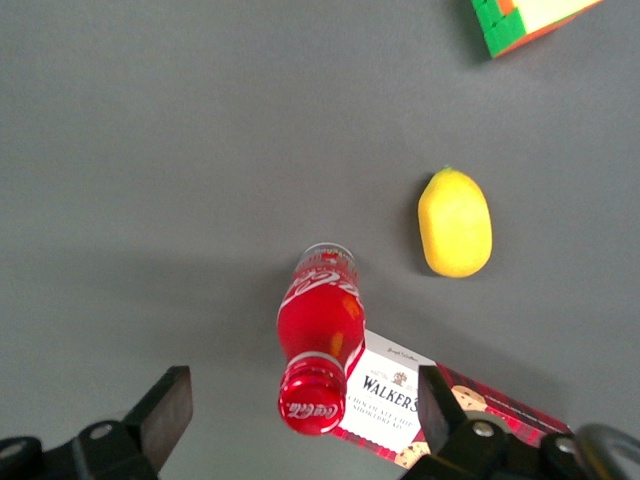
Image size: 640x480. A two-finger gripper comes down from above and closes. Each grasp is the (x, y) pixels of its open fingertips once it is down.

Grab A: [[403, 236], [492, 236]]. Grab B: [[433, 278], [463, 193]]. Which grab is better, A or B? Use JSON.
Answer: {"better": "A", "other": "finger_hits_object"}

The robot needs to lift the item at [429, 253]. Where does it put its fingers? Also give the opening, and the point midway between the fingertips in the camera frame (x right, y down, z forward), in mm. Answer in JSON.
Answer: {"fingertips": [[405, 193], [494, 251]], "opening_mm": 87, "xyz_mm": [99, -14, 305]}

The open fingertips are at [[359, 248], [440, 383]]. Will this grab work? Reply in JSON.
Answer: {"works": false, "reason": "misses"}

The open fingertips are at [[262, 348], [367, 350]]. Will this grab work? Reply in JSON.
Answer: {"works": true}

